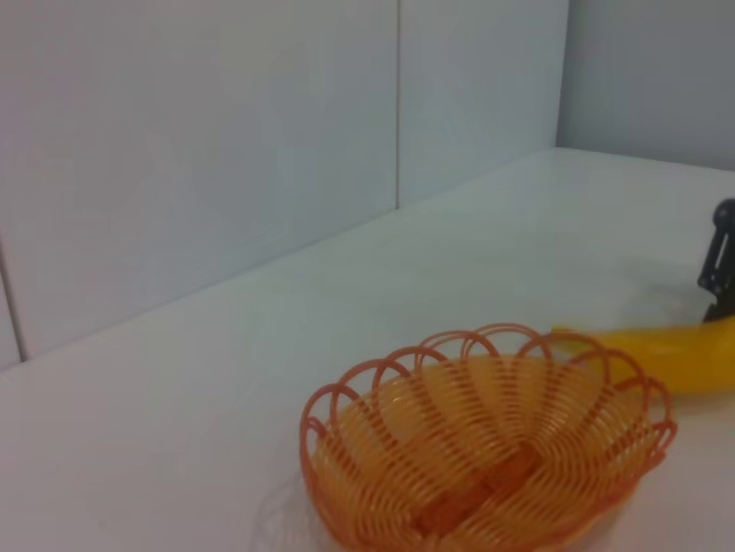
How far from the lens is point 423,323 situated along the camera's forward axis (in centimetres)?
47.9

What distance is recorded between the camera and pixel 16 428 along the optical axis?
0.376m

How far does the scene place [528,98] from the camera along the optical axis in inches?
34.14

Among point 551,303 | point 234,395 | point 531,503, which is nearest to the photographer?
point 531,503

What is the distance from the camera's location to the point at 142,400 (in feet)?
1.304

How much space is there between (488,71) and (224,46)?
0.378 m

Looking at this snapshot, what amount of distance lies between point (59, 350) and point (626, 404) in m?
0.340

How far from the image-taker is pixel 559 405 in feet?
1.162

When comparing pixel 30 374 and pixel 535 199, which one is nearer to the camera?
pixel 30 374

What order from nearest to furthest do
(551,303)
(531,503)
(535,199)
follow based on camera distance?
(531,503)
(551,303)
(535,199)

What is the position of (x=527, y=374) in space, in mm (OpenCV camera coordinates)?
(87, 49, 363)

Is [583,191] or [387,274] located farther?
[583,191]

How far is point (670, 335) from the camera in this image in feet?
1.274

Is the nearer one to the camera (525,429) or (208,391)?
(525,429)

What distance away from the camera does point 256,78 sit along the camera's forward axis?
518 millimetres

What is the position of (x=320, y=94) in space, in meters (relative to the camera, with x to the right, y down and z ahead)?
(-0.032, -0.151, 0.575)

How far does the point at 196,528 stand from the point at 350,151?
0.395m

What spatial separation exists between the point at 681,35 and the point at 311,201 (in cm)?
52.8

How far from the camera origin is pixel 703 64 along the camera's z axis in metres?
0.828

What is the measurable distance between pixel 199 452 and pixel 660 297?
0.347m

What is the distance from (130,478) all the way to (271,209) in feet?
0.914

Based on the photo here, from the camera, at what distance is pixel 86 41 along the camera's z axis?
41.0 centimetres

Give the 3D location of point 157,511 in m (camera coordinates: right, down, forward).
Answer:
(-0.090, 0.104, 0.316)
